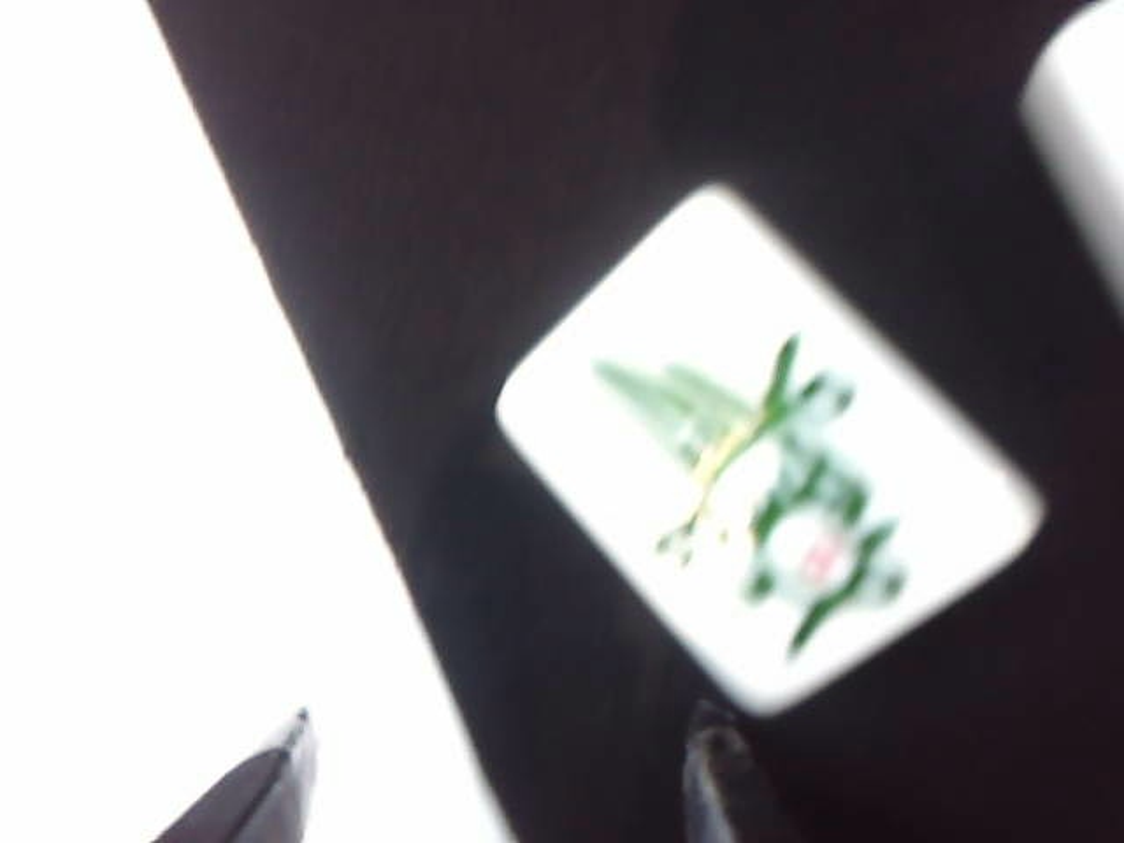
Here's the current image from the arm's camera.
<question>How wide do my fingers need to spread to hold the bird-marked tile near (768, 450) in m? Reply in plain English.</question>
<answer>Just about 0.042 m.</answer>
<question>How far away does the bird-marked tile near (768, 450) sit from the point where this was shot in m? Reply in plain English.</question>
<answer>Close to 0.072 m.</answer>
